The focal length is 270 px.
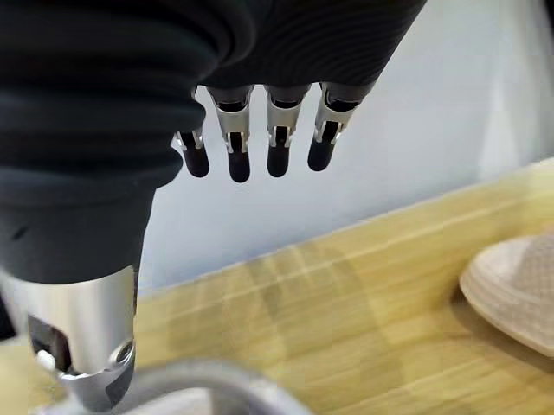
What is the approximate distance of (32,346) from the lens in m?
0.065

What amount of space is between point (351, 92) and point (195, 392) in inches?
5.54

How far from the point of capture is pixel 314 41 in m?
0.069

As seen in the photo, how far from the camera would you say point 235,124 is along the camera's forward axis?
145mm

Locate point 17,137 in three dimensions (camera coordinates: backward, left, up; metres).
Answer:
(-0.042, 0.038, 0.013)

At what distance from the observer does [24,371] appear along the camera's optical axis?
151mm

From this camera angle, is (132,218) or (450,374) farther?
(450,374)

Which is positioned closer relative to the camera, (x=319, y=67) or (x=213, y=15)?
(x=213, y=15)

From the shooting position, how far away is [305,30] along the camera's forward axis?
65 mm

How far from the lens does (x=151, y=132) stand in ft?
0.175

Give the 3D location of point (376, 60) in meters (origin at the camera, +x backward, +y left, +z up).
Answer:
(-0.081, -0.033, 0.047)

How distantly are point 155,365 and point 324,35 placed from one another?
0.159 metres

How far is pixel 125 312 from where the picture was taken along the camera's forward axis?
7.1 cm

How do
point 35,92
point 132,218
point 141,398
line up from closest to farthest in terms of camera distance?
point 35,92 < point 132,218 < point 141,398

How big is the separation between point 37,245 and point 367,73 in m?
0.098

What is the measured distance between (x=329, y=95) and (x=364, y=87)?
1.5 cm

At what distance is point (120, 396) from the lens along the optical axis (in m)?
0.084
